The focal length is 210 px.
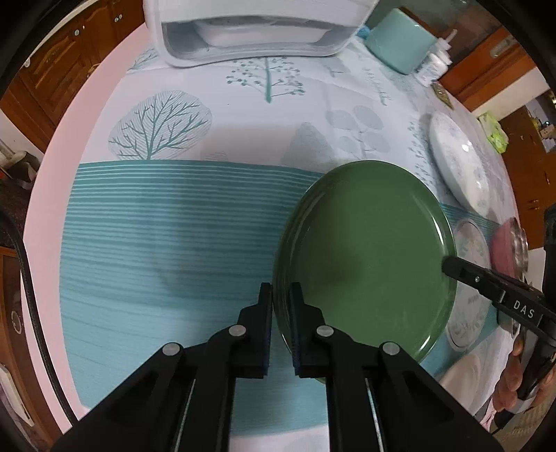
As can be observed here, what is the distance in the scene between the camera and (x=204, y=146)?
0.154 meters

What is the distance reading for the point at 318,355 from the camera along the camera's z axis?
68mm

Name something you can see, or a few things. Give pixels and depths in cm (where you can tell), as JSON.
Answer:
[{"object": "clear bin", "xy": [256, 31]}, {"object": "green plate", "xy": [365, 257], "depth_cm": 14.5}]

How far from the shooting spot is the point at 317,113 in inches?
7.37

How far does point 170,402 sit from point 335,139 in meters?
0.219

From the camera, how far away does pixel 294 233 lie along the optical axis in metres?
0.125

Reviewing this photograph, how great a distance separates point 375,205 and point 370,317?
8.5 centimetres

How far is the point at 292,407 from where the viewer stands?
0.431 feet

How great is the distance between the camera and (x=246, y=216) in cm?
15.2

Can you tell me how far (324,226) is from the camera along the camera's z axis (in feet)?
0.449

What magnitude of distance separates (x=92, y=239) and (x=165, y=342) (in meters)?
0.096

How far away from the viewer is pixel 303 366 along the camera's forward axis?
0.064 metres

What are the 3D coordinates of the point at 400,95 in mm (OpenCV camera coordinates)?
(197, -224, 244)

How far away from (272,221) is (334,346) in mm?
104

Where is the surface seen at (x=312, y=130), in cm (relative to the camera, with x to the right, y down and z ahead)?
(3.4, -9.8, 18.1)

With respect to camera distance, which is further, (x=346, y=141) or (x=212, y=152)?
(x=346, y=141)

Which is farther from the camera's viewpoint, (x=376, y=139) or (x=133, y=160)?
(x=376, y=139)

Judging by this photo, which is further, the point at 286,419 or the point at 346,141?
the point at 346,141
